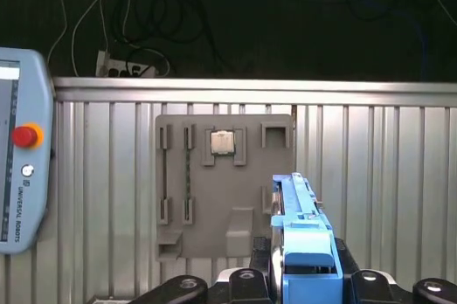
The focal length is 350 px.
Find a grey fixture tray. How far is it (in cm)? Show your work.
Pixel: (223, 197)
Edges: (224, 115), (224, 257)
Span in pixels = 257 - 115 = 142 px
Real span ≈ 21.6 cm
Depth = focal length * real span / span in pixels = 350 * 21.6 / 142 = 53.2 cm
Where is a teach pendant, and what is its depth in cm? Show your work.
Pixel: (14, 149)
Edges: (20, 49), (20, 252)
Span in pixels = 252 - 49 = 203 px
Real span ≈ 29.2 cm
Depth = focal length * real span / span in pixels = 350 * 29.2 / 203 = 50.3 cm
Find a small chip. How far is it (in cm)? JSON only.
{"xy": [221, 142], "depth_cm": 51.0}
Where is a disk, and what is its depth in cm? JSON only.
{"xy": [296, 216], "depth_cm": 15.1}
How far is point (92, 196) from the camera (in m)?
0.529
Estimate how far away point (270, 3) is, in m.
1.358
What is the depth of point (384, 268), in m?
0.538
